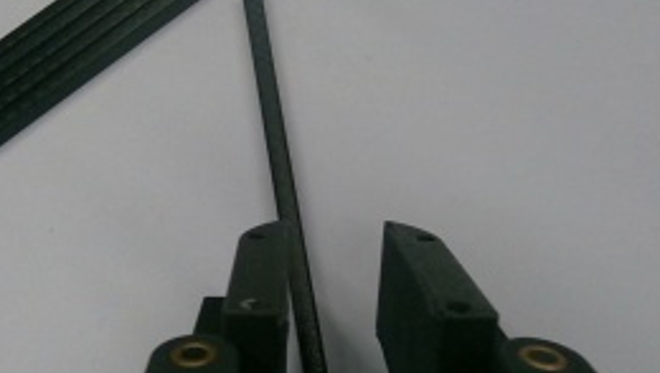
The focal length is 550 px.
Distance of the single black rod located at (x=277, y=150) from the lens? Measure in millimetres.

146 millimetres

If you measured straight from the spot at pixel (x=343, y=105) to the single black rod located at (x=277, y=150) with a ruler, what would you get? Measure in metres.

0.024 metres

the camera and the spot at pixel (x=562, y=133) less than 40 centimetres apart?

Yes

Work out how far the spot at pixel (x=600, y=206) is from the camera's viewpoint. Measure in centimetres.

14.2 centimetres

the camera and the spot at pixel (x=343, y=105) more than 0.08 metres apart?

Yes

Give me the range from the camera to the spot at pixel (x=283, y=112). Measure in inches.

6.1 inches

